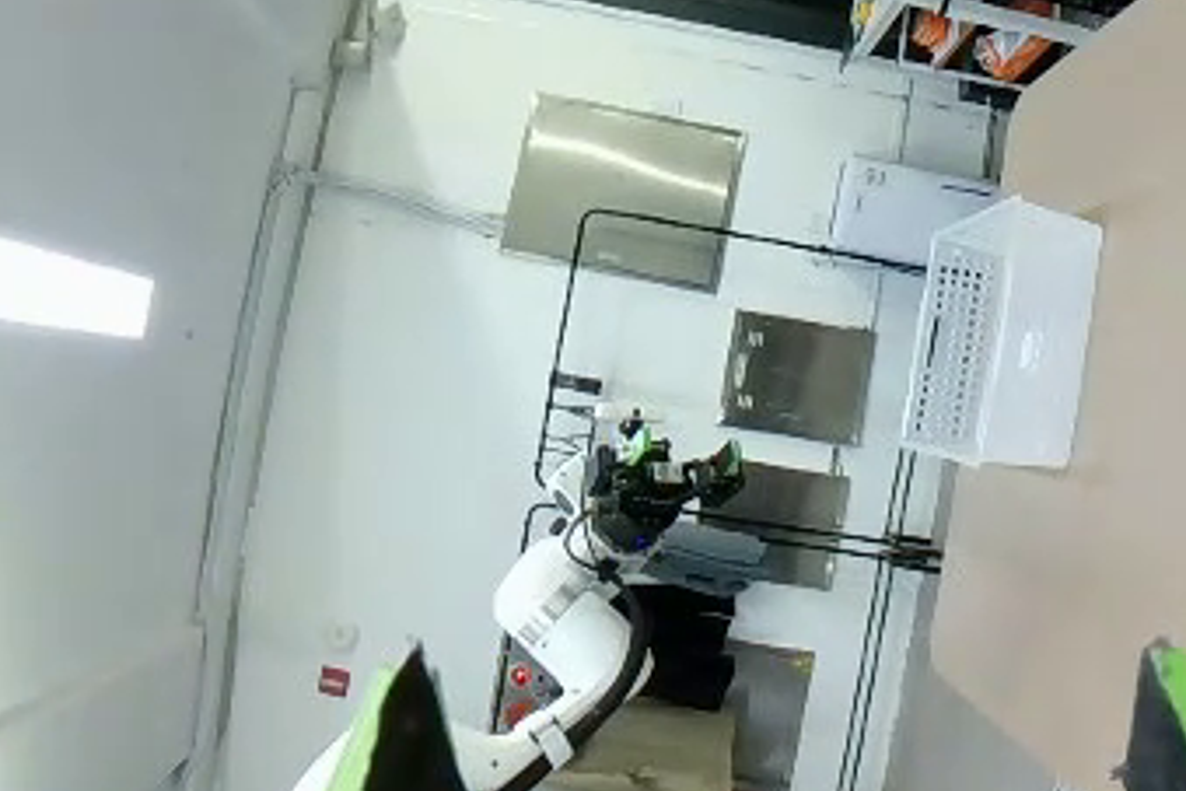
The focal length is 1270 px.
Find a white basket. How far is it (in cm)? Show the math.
Pixel: (998, 358)
Edges: (983, 459), (1023, 199)
Size in pixels = √((1023 - 983)² + (459 - 199)²) = 263 px
True size ≈ 19.6 cm
Distance from the camera = focal length × true size / size in pixels = 1270 × 19.6 / 263 = 94.6 cm
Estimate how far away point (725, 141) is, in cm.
435.4
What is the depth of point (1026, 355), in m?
0.931
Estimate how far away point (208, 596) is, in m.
3.770
